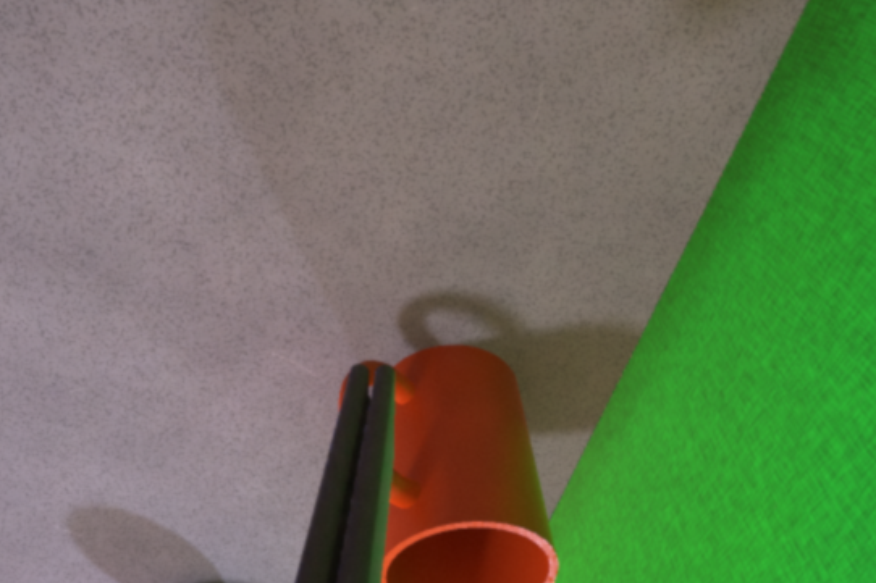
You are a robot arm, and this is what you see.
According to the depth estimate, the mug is 227 millimetres from the camera.
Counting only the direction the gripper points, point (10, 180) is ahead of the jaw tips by 120 millimetres.
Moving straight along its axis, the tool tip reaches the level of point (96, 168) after 121 millimetres.
